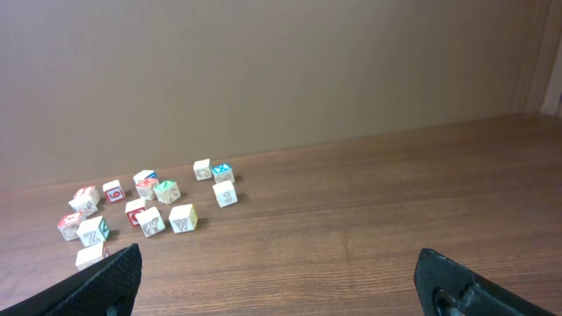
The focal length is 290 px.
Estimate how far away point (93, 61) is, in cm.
55.2
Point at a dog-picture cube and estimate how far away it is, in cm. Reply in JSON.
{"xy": [149, 218], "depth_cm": 42.0}
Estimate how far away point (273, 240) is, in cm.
37.4
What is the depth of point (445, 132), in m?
0.57
